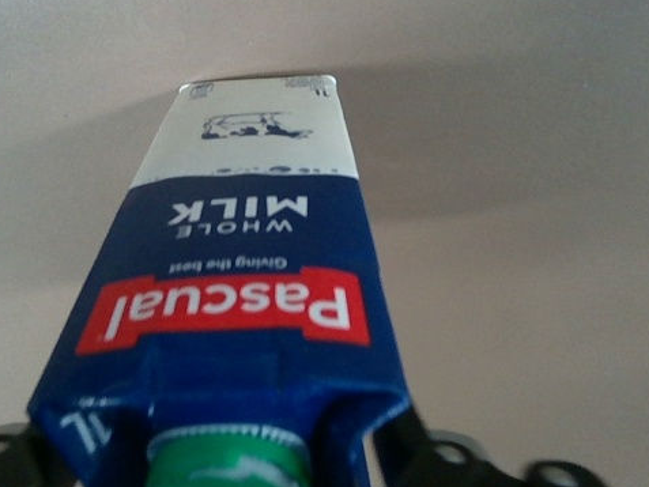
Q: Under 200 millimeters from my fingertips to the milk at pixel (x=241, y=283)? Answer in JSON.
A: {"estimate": true}
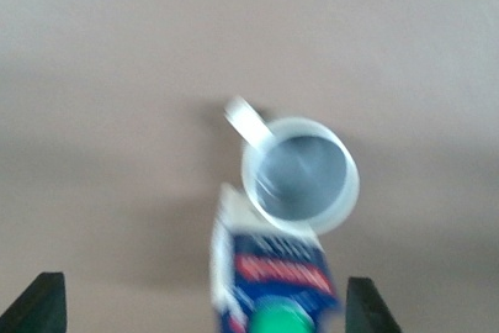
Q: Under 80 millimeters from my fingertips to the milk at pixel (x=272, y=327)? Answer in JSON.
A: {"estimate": false}
